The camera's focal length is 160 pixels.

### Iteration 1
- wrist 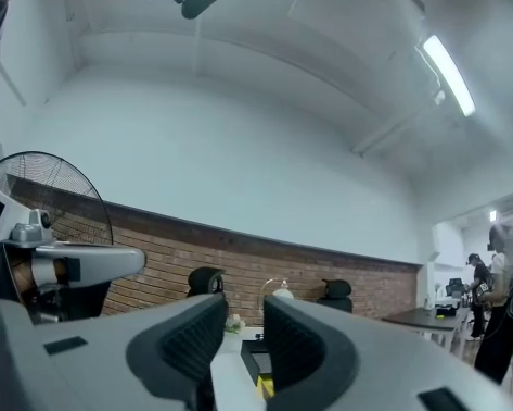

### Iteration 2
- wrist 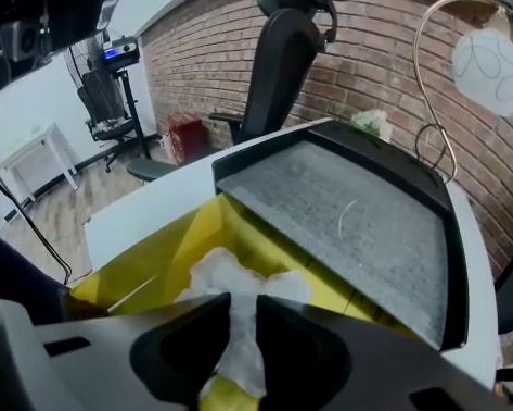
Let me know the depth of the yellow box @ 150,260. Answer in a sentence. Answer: The distance between the camera and the yellow box @ 150,260 comes out to 0.12 m.
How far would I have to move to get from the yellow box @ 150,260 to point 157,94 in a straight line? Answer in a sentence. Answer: The direct distance between the yellow box @ 150,260 and point 157,94 works out to 2.12 m.
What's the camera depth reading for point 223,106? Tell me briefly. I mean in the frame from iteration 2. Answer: The range from the camera to point 223,106 is 1.00 m.
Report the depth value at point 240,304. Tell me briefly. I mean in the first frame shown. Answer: Point 240,304 has a depth from the camera of 1.09 m.
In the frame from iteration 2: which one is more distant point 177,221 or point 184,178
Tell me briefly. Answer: For point 177,221 versus point 184,178, the deeper object is point 184,178.
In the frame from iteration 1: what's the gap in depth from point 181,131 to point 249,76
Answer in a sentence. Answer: The depth of point 249,76 exceeds that of point 181,131 by 0.37 m.
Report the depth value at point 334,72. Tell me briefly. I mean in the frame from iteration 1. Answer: Point 334,72 sits 1.55 m from the camera.
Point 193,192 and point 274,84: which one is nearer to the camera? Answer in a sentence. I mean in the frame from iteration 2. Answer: Between point 274,84 and point 193,192, the nearer to the camera turns out to be point 193,192.
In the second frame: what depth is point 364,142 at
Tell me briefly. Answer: Measured from the camera, point 364,142 is 0.19 m away.
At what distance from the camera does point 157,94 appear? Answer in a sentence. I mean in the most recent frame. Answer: The distance between the camera and point 157,94 comes out to 1.47 m.
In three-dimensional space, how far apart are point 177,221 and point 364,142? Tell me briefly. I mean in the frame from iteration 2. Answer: The Euclidean distance from point 177,221 to point 364,142 measures 0.24 m.
